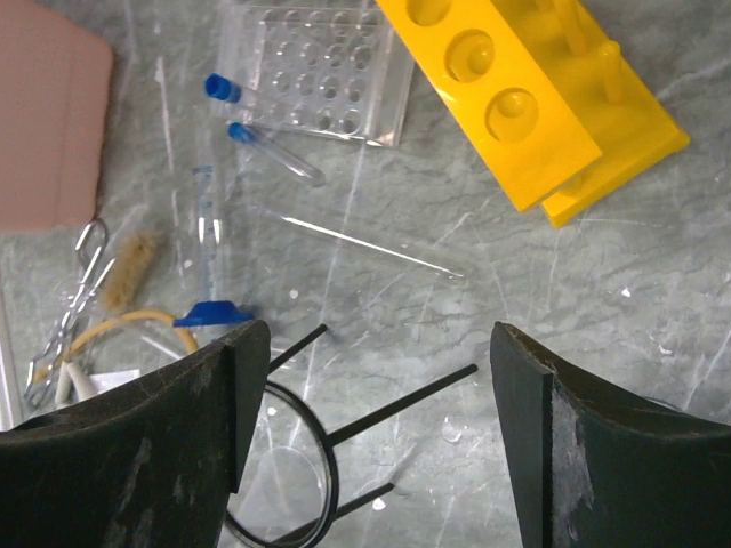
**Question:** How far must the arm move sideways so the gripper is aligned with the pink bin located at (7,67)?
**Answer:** I'd say 0.263 meters left.

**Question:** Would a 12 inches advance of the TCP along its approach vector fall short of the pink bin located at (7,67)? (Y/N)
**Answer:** N

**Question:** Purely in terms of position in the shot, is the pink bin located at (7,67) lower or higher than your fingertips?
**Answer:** The pink bin located at (7,67) is higher in the shot.

